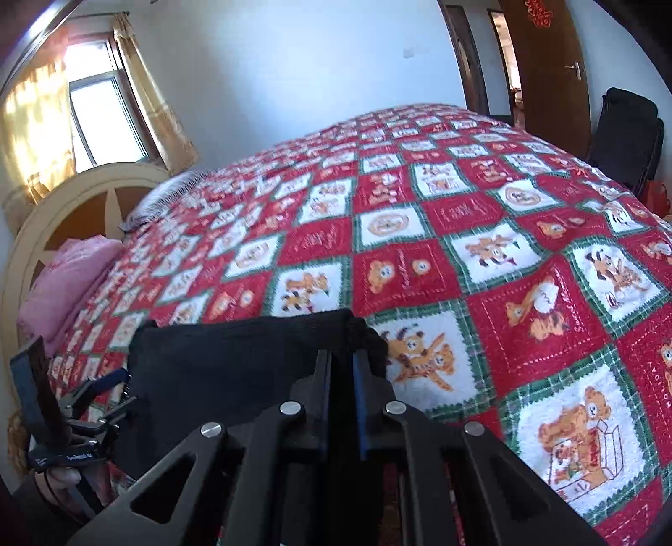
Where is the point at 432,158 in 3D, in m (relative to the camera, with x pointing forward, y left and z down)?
(0.439, -0.185, -0.257)

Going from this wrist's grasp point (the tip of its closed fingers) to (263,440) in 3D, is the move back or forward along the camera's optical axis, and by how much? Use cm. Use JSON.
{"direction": "back", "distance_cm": 6.8}

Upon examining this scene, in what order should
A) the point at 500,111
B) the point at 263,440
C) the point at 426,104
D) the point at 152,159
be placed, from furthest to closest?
the point at 500,111, the point at 152,159, the point at 426,104, the point at 263,440

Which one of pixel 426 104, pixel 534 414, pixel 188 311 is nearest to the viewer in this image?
pixel 534 414

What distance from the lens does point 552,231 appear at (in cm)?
19.0

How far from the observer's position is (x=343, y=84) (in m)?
1.690

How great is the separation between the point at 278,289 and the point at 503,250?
0.232 m

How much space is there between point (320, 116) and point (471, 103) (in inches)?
56.22

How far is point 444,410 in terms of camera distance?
0.129 metres

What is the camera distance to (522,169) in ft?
1.043

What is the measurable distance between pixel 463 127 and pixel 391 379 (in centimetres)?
74.7

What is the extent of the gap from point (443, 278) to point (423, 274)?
0.77 inches

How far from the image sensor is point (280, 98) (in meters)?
1.780

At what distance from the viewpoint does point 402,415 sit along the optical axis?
0.237 feet

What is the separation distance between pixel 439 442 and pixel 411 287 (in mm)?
166

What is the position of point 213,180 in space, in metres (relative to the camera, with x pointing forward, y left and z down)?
(1.087, 0.614, -0.534)

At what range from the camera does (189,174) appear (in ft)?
4.305

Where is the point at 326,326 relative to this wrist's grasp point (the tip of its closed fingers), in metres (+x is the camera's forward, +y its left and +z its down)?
(0.020, 0.008, -0.015)

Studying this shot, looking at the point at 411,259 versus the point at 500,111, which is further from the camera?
the point at 500,111

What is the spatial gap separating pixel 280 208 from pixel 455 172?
1.048 ft

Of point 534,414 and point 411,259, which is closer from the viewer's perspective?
point 534,414

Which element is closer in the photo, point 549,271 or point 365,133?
point 549,271

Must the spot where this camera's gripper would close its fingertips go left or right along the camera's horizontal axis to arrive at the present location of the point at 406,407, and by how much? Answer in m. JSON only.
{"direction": "right", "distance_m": 0.021}

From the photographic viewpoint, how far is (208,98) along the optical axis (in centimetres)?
169.6

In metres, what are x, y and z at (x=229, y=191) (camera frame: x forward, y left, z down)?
(0.756, 0.362, -0.323)

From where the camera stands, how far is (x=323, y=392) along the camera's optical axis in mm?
87

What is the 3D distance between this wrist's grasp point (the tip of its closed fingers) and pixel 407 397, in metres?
0.054
